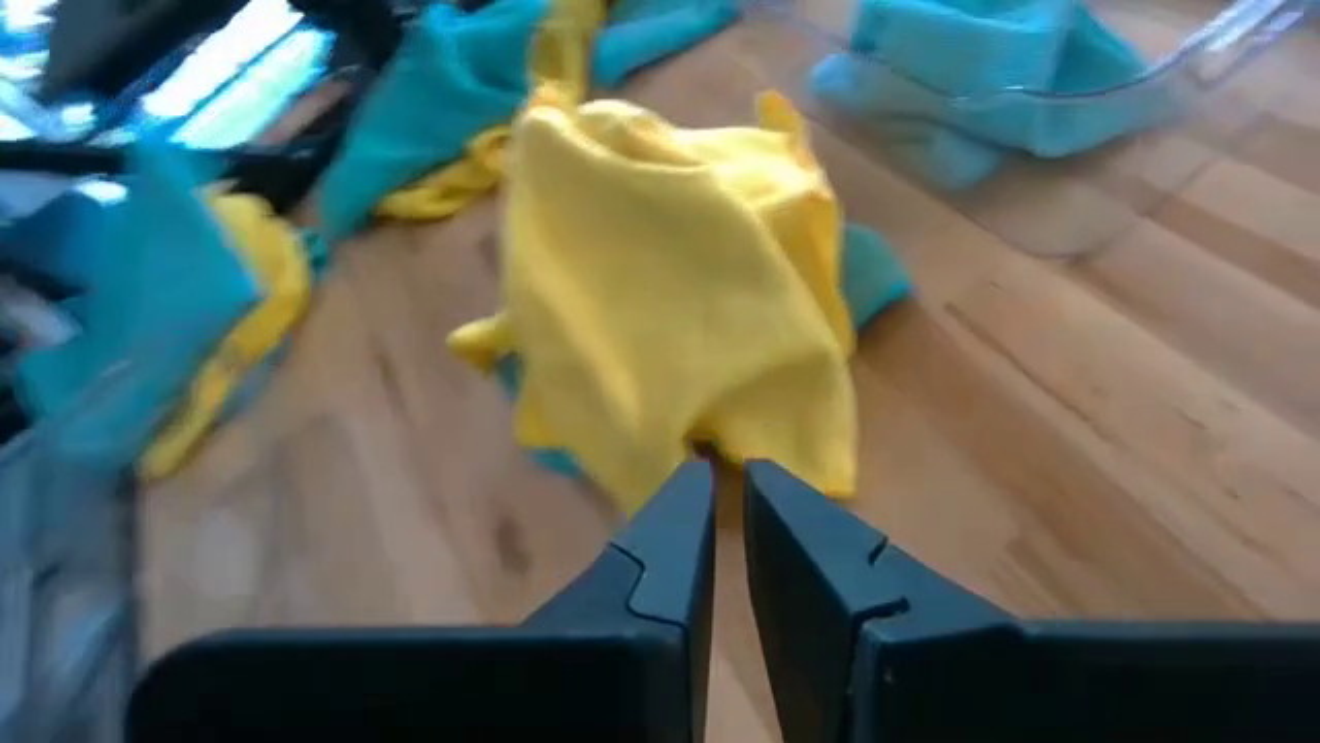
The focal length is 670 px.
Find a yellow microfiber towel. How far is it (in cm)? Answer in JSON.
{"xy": [675, 327], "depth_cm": 27.7}
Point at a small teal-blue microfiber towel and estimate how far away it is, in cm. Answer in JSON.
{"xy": [446, 91], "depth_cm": 49.4}
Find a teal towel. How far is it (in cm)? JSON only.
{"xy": [873, 277], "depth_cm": 31.7}
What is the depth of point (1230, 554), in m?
0.23
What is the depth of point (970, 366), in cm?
30.0
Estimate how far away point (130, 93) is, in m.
0.93
